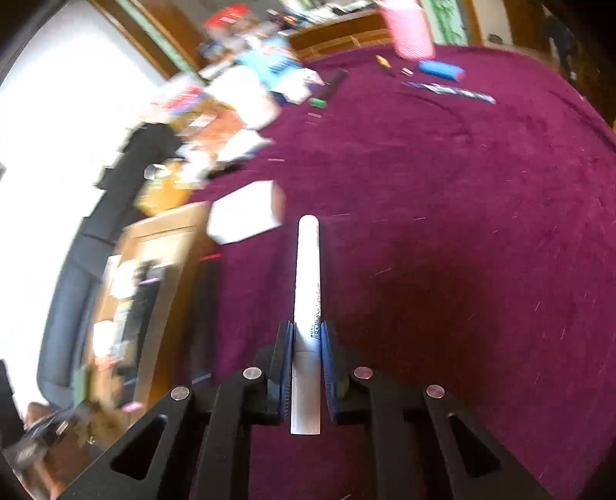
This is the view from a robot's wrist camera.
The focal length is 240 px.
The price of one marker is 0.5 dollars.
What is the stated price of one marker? The stated price of one marker is 0.5 dollars.
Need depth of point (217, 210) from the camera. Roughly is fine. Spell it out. Twenty-two centimetres
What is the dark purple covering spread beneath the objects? A tablecloth
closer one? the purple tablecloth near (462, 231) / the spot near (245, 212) The purple tablecloth
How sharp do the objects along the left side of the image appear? The objects along the left side appear blurred.
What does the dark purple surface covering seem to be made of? It seems to be made of fabric.
